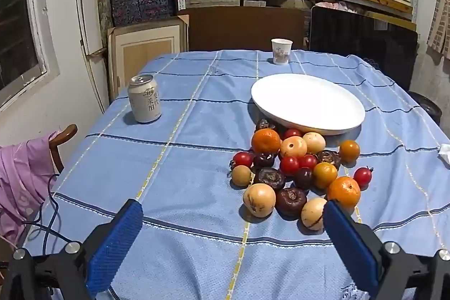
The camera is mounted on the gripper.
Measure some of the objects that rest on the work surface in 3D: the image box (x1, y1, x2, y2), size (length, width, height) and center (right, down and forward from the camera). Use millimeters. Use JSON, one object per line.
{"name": "beige round fruit", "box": [243, 183, 276, 218], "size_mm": [38, 27, 33], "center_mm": [41, 65, 261]}
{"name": "red cherry tomato", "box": [279, 156, 300, 176], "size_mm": [27, 18, 24], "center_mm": [94, 29, 312]}

